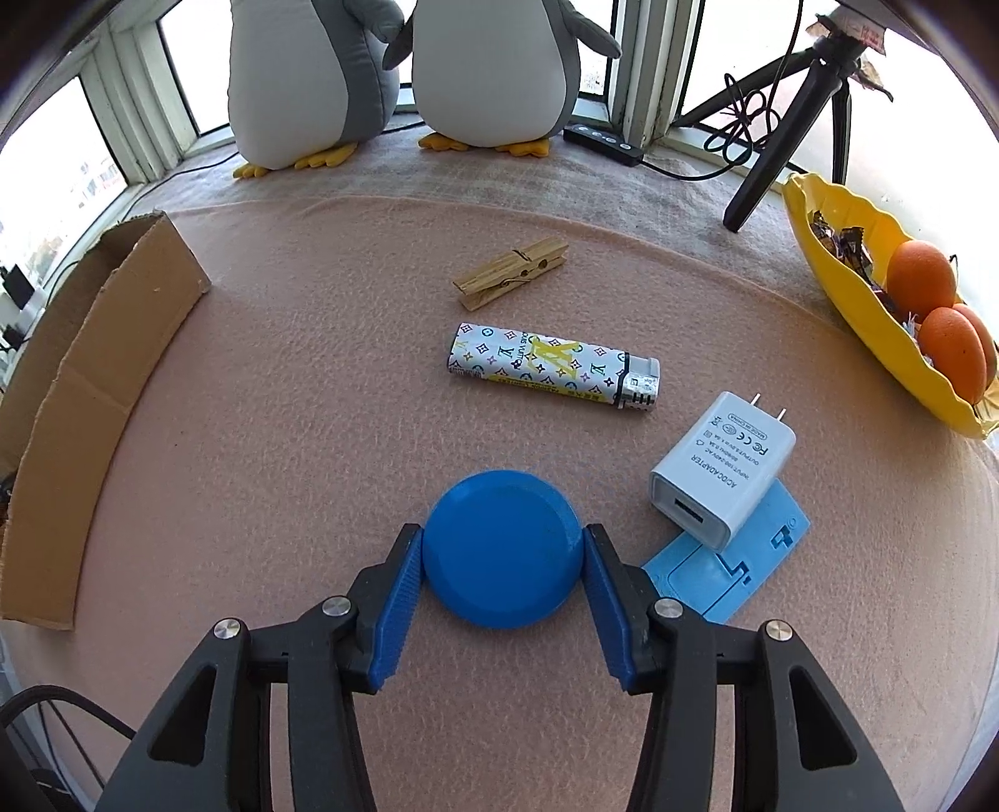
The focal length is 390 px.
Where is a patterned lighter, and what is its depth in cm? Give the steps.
Pixel: (550, 369)
Opposite edges: (451, 343), (659, 387)
Size in the image = √((659 − 451)² + (387 − 343)²) = 213 px
Real size ≈ 8.2 cm
Depth = focal length × real size ÷ size in the image = 390 × 8.2 ÷ 213 = 15.0 cm
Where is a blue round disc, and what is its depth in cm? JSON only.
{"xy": [503, 556], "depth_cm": 10.8}
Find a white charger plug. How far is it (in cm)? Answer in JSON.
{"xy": [725, 469], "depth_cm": 10.7}
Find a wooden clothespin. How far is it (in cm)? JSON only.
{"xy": [512, 272], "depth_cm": 16.2}
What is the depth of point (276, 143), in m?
0.222
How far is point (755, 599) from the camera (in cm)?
11.3
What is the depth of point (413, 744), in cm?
9.7
